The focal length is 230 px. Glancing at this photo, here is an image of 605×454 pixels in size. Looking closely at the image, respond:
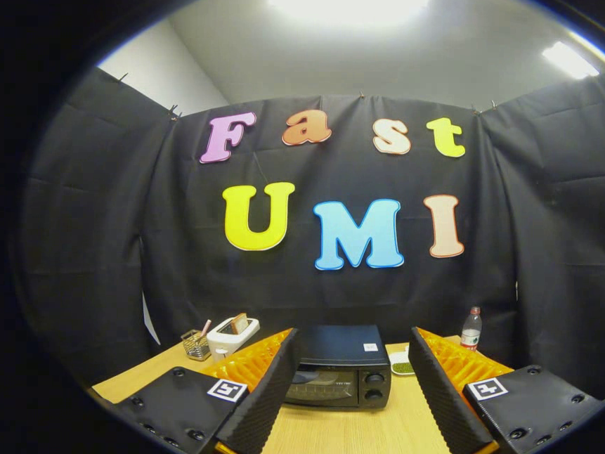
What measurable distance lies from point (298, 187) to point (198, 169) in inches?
22.51

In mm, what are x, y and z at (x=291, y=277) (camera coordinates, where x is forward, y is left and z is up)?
(914, 51, -233)

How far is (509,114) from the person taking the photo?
0.72 m

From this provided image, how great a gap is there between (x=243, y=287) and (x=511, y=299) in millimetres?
1195

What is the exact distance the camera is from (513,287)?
0.66 meters

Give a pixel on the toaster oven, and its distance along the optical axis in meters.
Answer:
(340, 375), 0.346 meters

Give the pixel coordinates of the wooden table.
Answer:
(338,446)

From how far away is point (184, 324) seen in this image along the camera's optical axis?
92.5 centimetres

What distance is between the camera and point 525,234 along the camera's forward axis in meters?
0.62

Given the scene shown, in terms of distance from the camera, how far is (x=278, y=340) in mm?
128

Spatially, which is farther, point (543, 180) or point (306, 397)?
point (543, 180)

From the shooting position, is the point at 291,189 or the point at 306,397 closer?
the point at 306,397

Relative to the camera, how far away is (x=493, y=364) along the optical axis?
0.06m

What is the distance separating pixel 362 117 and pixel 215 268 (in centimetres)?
108.7

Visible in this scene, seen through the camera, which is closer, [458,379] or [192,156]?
[458,379]

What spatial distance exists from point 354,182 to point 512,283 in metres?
0.90

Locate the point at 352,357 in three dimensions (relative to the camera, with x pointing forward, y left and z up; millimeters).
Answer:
(375, -83, -291)

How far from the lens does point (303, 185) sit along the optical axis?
39.10 inches

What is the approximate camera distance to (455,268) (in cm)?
81.8
